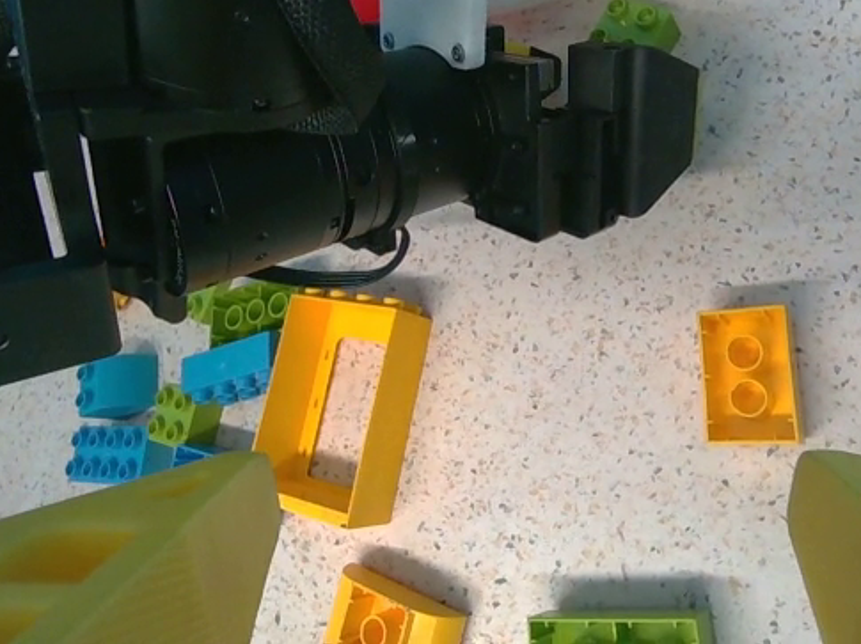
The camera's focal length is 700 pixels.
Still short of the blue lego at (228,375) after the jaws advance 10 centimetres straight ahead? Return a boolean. True
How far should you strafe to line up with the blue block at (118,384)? My estimate is 23.9 centimetres to the left.
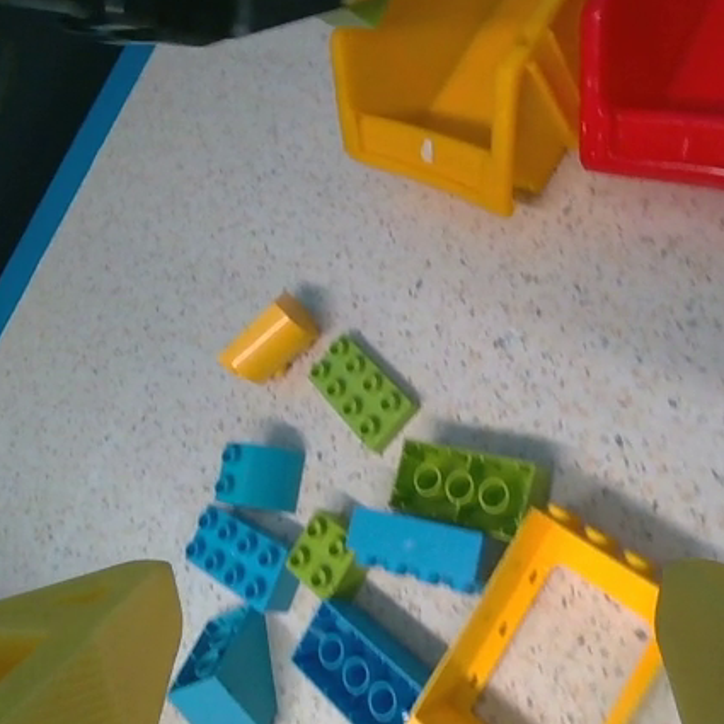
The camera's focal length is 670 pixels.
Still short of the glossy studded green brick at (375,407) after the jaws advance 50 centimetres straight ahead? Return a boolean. False
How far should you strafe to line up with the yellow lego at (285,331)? My estimate is 6.8 centimetres to the left.
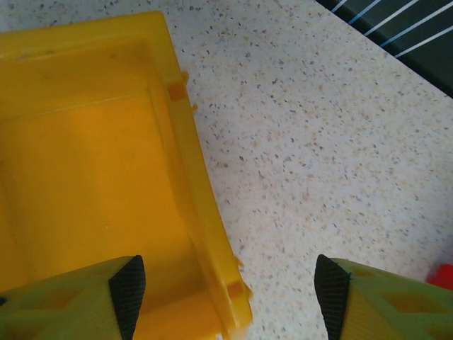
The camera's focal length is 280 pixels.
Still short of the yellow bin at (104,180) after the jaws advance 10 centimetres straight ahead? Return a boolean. False
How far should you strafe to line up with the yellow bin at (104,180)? My estimate is 8.2 centimetres to the left.
